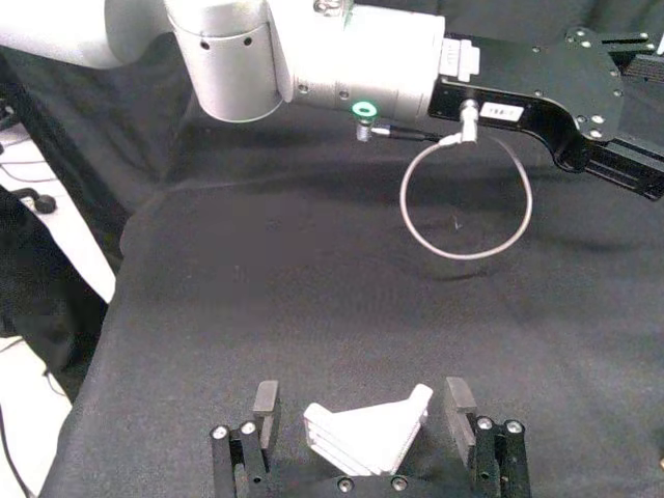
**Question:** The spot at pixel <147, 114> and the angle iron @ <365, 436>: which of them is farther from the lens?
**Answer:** The spot at pixel <147, 114>.

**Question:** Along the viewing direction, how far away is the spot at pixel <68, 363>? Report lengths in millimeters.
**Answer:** Around 877 mm.

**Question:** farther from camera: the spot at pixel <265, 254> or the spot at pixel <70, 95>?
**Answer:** The spot at pixel <70, 95>.

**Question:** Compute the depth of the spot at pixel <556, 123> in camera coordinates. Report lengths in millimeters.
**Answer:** Around 210 mm.

